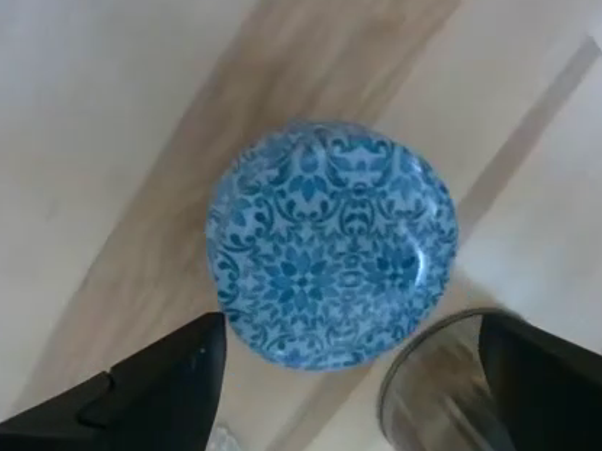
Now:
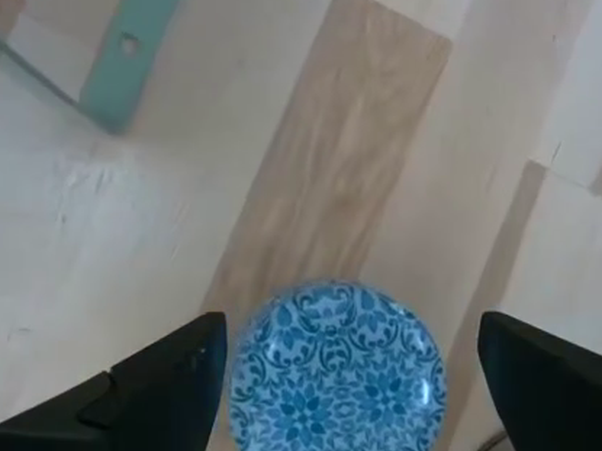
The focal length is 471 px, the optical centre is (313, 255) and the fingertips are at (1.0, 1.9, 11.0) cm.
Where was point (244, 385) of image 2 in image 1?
[243, 232]
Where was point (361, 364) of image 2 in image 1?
[381, 234]
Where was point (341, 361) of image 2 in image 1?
[360, 226]
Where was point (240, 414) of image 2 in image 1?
[231, 265]
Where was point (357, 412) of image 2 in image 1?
[362, 284]
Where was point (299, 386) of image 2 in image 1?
[308, 246]
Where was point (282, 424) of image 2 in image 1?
[278, 283]
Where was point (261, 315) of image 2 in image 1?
[275, 152]
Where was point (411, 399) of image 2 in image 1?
[418, 279]
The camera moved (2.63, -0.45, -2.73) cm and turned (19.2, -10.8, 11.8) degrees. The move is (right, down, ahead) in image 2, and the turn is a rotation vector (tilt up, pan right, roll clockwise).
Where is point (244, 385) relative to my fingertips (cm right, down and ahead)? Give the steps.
Same point in image 1: (243, 232)
Lens distortion: small
Without the rotation = (243, 232) rotated by (-19.2, 10.8, -11.8) degrees = (345, 399)
Parallax in x = 345 − 244 = 101 px
Pixels from centre = 345 − 313 = 32 px
Depth = (focal length × move right − pixels from centre × move ahead) / parallax = (471 × 2.63 − 32 × (-2.73)) / 101 = (1238.73 − (-87.36)) / 101 = 1326.09 / 101 = 13.1 cm
Right of the camera = (x − centre x) × depth / focal length = (244 − 313) × 13.1 / 471 = -1.9 cm
Down from the camera = (y − centre y) × depth / focal length = (385 − 255) × 13.1 / 471 = 3.6 cm
From the fingertips = (right, down, depth) − fingertips = (-1.9, 3.6, 13.1) − (1.0, 1.9, 11.0) = (-2.9, 1.7, 2.1) cm
Would the fingertips close on that exact spot? no
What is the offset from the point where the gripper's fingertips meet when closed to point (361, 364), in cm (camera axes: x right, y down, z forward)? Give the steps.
Same point in image 1: (381, 234)
Lens distortion: small
Without the rotation = (381, 234) rotated by (-19.2, 10.8, -11.8) degrees = (491, 373)
Parallax in x = 491 − 361 = 130 px
Pixels from centre = 491 − 313 = 178 px
Depth = (focal length × move right − pixels from centre × move ahead) / parallax = (471 × 2.63 − 178 × (-2.73)) / 130 = (1238.73 − (-485.94)) / 130 = 1724.67 / 130 = 13.3 cm
Right of the camera = (x − centre x) × depth / focal length = (361 − 313) × 13.3 / 471 = 1.4 cm
Down from the camera = (y − centre y) × depth / focal length = (364 − 255) × 13.3 / 471 = 3.1 cm
From the fingertips = (right, down, depth) − fingertips = (1.4, 3.1, 13.3) − (1.0, 1.9, 11.0) = (0.4, 1.2, 2.3) cm
Would the fingertips close on that exact spot? no
